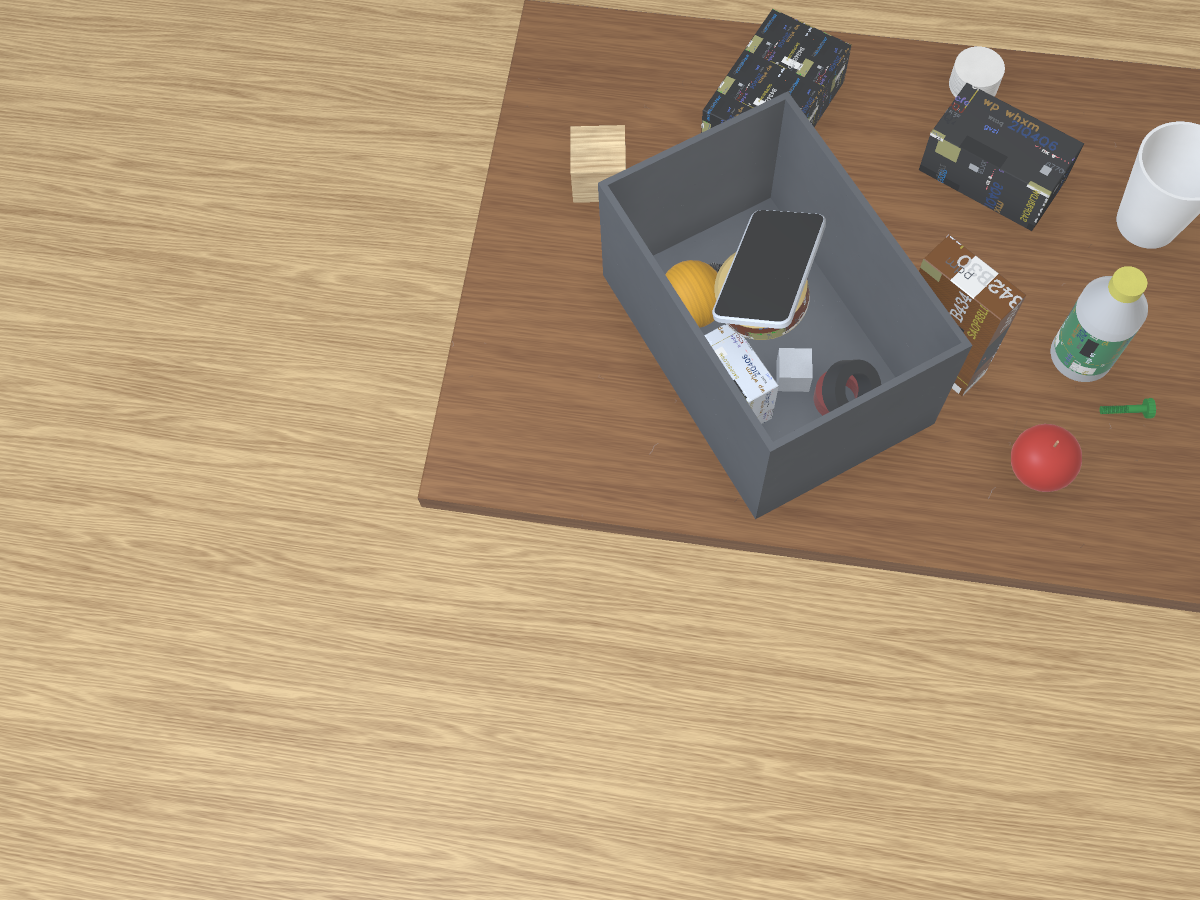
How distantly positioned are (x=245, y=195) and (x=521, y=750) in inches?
45.41

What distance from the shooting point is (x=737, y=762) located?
215.3 cm

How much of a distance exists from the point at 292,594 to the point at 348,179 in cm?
79.8

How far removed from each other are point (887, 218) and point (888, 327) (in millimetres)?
168

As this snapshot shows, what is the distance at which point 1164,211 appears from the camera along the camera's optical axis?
1324 millimetres

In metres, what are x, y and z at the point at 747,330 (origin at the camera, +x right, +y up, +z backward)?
(0.134, 0.109, -1.265)

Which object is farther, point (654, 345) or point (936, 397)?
point (654, 345)

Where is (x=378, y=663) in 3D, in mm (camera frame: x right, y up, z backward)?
(-356, -343, -2230)

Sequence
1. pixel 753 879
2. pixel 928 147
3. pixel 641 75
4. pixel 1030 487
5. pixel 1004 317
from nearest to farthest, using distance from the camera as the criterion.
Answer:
pixel 1004 317
pixel 1030 487
pixel 928 147
pixel 641 75
pixel 753 879

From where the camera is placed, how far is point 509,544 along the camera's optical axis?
2.298 m

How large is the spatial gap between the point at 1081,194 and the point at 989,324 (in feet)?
0.993

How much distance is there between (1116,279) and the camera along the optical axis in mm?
1226

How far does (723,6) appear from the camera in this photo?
2.698 m

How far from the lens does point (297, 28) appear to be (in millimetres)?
2710

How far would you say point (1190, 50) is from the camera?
2625 millimetres

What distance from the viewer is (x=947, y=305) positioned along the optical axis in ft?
4.092

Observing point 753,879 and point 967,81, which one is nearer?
point 967,81
